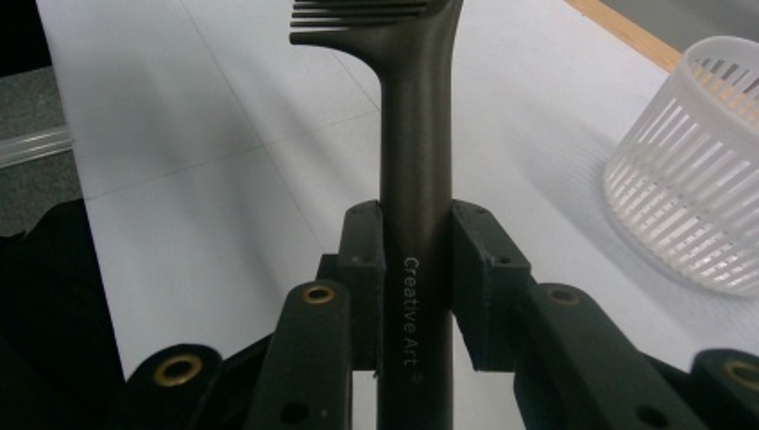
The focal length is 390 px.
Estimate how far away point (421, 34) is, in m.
0.085
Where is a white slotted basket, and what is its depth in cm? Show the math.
Location: (681, 174)
Endpoints: (681, 61), (681, 273)
Apparent size = 273 - 61 = 212 px
True size ≈ 12.2 cm
Distance = focal length * true size / apparent size = 390 * 12.2 / 212 = 22.4 cm
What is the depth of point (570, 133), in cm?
31.2
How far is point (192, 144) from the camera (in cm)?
25.7
